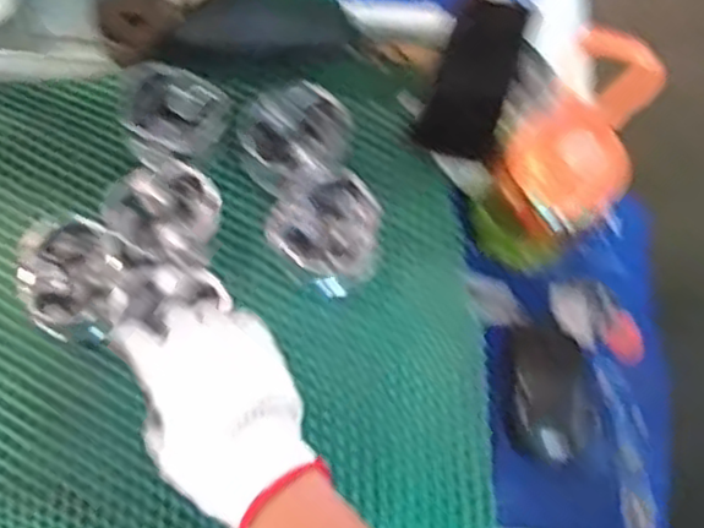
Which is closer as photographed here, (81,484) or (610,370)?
(81,484)

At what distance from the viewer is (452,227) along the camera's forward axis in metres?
0.735

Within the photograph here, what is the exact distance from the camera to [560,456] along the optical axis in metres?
0.665

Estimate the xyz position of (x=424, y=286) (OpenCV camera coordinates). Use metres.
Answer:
(0.057, 0.017, 0.709)

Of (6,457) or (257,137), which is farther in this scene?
(257,137)

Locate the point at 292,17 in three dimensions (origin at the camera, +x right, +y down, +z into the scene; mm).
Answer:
(-58, -229, 765)

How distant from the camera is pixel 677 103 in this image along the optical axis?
238.2 cm

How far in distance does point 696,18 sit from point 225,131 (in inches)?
78.24

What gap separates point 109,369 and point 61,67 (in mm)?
322

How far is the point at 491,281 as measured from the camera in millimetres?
735

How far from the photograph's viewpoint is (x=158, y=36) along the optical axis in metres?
0.724

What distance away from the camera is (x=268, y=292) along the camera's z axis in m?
0.684

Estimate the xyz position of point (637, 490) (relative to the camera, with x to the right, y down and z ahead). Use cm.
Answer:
(21.5, 17.3, 68.5)

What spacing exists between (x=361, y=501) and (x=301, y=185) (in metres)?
0.248

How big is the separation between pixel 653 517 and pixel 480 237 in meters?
0.253

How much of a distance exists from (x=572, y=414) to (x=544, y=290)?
0.108m

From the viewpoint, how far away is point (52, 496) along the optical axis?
613 mm

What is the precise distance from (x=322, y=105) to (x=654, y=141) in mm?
1929

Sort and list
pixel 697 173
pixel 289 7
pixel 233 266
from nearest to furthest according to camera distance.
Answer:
1. pixel 233 266
2. pixel 289 7
3. pixel 697 173

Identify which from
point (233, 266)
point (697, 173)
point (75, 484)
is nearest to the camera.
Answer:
point (75, 484)

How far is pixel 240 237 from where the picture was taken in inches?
27.22

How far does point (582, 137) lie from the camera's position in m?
0.597

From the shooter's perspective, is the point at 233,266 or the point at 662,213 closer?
the point at 233,266
